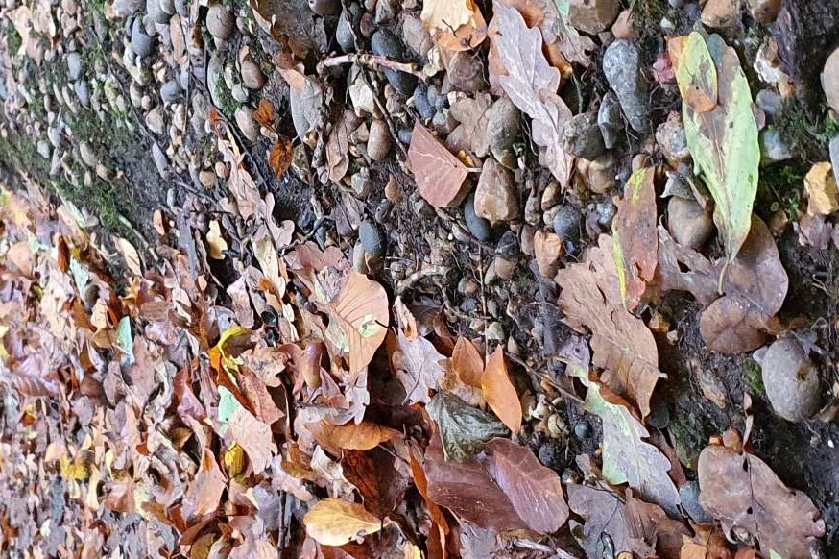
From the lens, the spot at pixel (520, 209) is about 39.4 centimeters away.
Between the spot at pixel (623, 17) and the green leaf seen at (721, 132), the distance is 4.2 centimeters.
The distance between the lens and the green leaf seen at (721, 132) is 32.4 centimeters.
